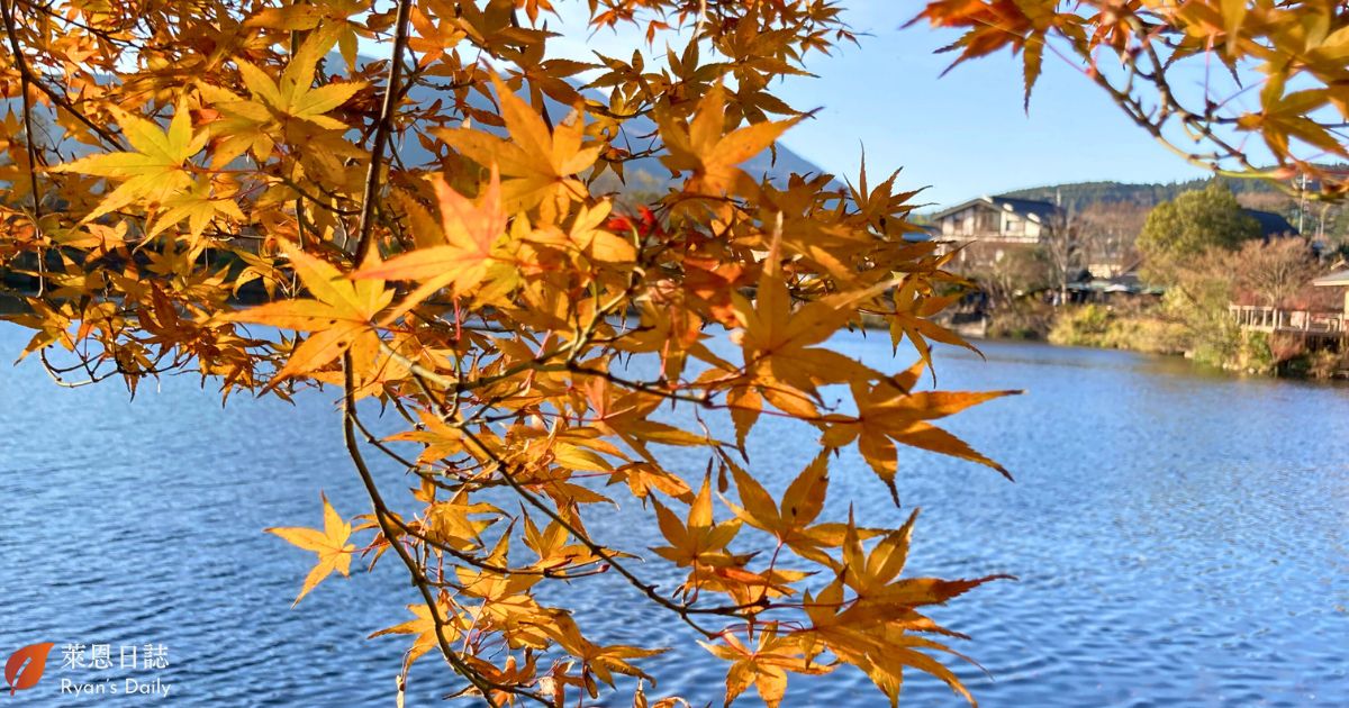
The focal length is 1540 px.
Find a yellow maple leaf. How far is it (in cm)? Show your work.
Position in the image: (319, 312)
Edge pixels: (227, 319), (383, 286)
Apparent size = sqrt((383 - 227)^2 + (319 - 286)^2) = 159 px
Real size: about 5.4 cm
Depth = focal length * real size / apparent size = 1540 * 5.4 / 159 = 52.3 cm
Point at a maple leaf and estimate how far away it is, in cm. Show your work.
Position in the image: (903, 424)
Edge pixels: (822, 425), (1019, 392)
Apparent size = sqrt((1019 - 822)^2 + (425 - 392)^2) = 200 px
Real size: about 6.7 cm
Depth = focal length * real size / apparent size = 1540 * 6.7 / 200 = 51.6 cm
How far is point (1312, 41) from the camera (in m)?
0.511
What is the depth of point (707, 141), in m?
0.512
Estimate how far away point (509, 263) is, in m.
0.513
